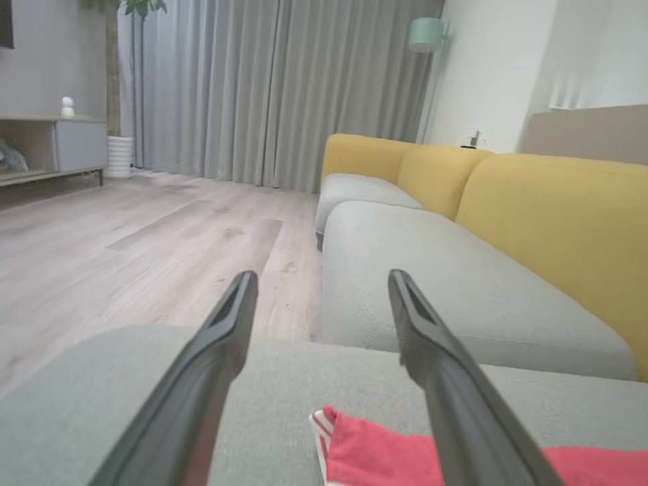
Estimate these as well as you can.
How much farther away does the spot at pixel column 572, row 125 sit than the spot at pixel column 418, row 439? 4 feet
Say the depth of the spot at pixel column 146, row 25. 10 feet
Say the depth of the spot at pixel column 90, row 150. 8 feet
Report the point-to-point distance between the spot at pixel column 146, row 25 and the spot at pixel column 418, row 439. 13 feet
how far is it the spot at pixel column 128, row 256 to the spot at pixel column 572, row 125 6 feet
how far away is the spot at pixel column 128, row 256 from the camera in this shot 5 feet
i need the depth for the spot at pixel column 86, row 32 8 feet
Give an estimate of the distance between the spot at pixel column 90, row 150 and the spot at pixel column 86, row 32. 3 feet
